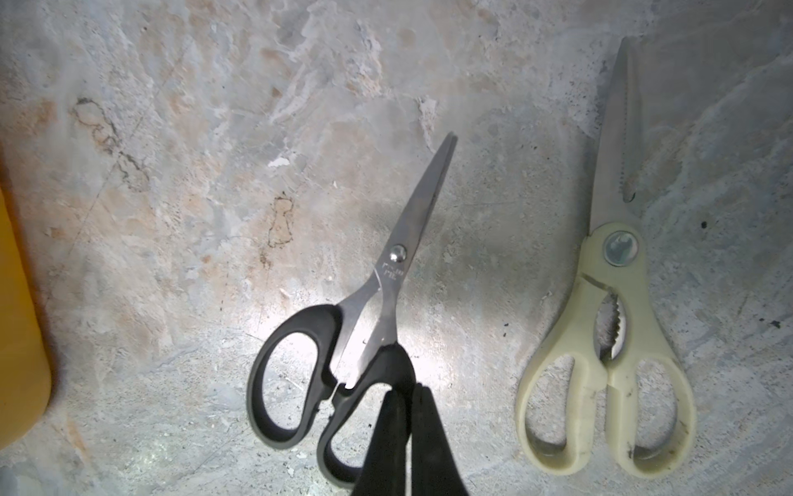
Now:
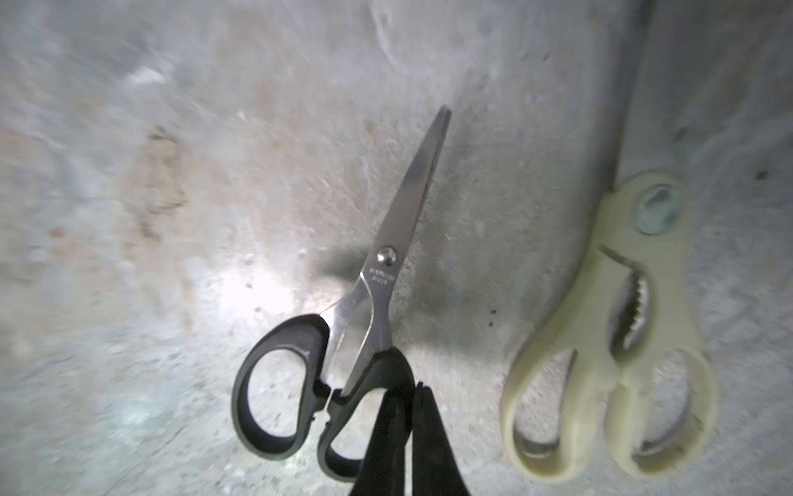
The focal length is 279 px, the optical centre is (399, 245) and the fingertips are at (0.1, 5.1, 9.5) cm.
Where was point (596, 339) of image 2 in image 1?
[586, 346]
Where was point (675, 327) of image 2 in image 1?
[649, 338]
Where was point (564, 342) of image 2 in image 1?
[561, 347]
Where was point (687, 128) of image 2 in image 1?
[637, 193]
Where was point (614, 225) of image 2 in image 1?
[590, 258]
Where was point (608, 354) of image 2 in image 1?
[596, 358]
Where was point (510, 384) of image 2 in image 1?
[521, 385]
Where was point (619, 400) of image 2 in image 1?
[612, 403]
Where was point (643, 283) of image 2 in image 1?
[619, 303]
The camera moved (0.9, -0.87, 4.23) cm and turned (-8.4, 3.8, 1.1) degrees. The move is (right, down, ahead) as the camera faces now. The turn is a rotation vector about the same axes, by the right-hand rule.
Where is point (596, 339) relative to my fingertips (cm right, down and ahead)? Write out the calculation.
Same point in image 1: (586, 346)
Lens distortion: small
Without the rotation = (586, 346) rotated by (8.4, -3.8, -1.1) degrees = (555, 296)
Shift in y = 296 - 339 = -43 px
Pixels from centre = 296 - 245 = 51 px
Depth = (focal length × move down - pixels from centre × move ahead) / shift = (279 × (-0.87) - 51 × 4.23) / (-43) = (-242.73 - 215.73) / (-43) = -458.46 / (-43) = 10.7 cm
Right of the camera ≈ 7.6 cm
Down from the camera ≈ 3.4 cm
From the fingertips = (right, down, depth) - fingertips = (7.6, 3.4, 10.7) - (0.1, 5.1, 9.5) = (7.5, -1.7, 1.2) cm
Would closing now pinch that exact spot? no
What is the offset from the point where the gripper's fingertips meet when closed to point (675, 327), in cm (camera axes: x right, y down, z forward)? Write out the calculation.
Same point in image 1: (649, 338)
Lens distortion: small
Without the rotation = (649, 338) rotated by (8.4, -3.8, -1.1) degrees = (611, 287)
Shift in x = 611 - 675 = -64 px
Pixels from centre = 611 - 399 = 212 px
Depth = (focal length × move right - pixels from centre × move ahead) / shift = (279 × 0.9 - 212 × 4.23) / (-64) = (251.1 - 896.76) / (-64) = -645.66 / (-64) = 10.1 cm
Right of the camera ≈ 10.0 cm
Down from the camera ≈ 2.8 cm
From the fingertips = (right, down, depth) - fingertips = (10.0, 2.8, 10.1) - (0.1, 5.1, 9.5) = (9.9, -2.3, 0.6) cm
Would closing now pinch that exact spot? no
